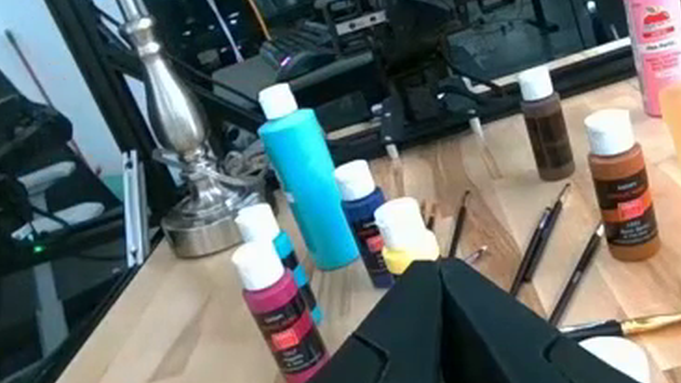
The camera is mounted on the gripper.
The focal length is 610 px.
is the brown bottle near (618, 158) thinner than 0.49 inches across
No
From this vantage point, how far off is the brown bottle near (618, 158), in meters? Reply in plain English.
The brown bottle near (618, 158) is at a depth of 0.378 meters.
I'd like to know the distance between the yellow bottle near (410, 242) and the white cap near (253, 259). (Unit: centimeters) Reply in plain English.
The vector from the yellow bottle near (410, 242) to the white cap near (253, 259) has a length of 9.6 centimeters.
